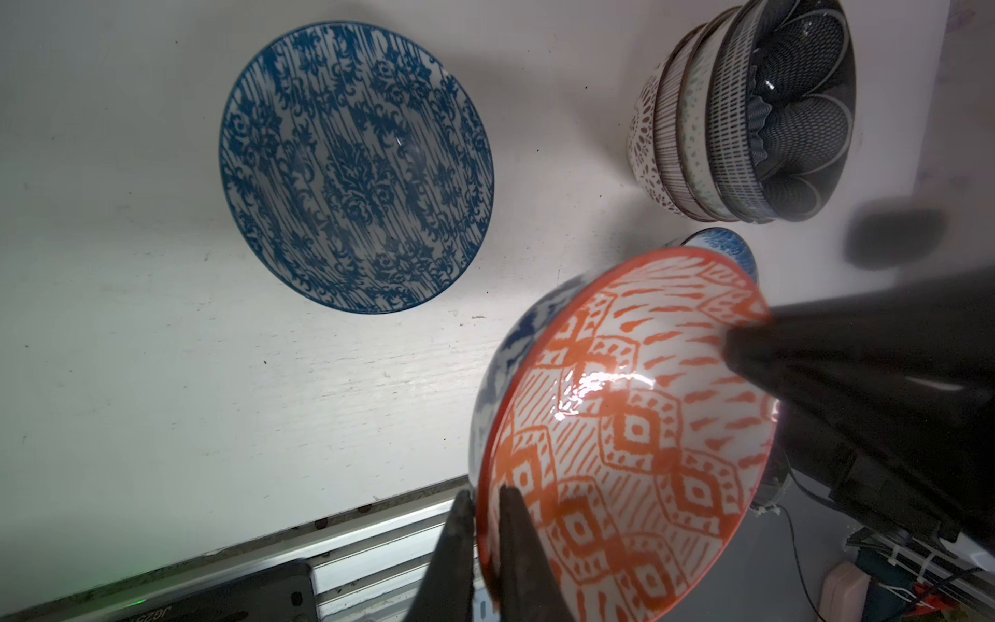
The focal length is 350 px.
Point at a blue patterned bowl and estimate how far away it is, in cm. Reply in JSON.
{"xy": [354, 152], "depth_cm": 19.5}
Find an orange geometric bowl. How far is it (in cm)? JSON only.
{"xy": [630, 439], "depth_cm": 14.9}
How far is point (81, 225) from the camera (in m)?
0.17
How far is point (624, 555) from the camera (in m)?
0.13
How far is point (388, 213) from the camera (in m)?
0.21
